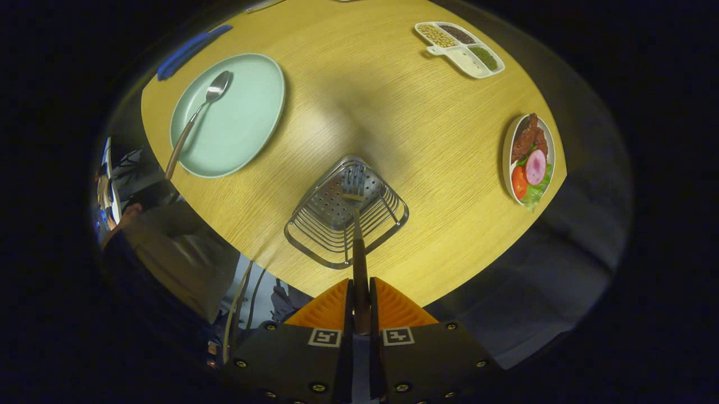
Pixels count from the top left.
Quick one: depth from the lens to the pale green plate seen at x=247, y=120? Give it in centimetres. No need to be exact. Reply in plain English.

In this image, the depth of the pale green plate seen at x=247, y=120 is roughly 18 cm.

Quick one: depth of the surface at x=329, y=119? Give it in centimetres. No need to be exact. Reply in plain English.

In this image, the depth of the surface at x=329, y=119 is roughly 20 cm.

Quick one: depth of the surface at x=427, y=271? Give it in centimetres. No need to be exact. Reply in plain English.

In this image, the depth of the surface at x=427, y=271 is roughly 32 cm.

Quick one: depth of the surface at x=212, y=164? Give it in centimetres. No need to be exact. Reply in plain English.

In this image, the depth of the surface at x=212, y=164 is roughly 19 cm.

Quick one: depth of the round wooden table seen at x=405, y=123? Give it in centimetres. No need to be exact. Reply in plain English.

In this image, the depth of the round wooden table seen at x=405, y=123 is roughly 21 cm.

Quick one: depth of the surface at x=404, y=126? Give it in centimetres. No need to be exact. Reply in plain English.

In this image, the depth of the surface at x=404, y=126 is roughly 21 cm.

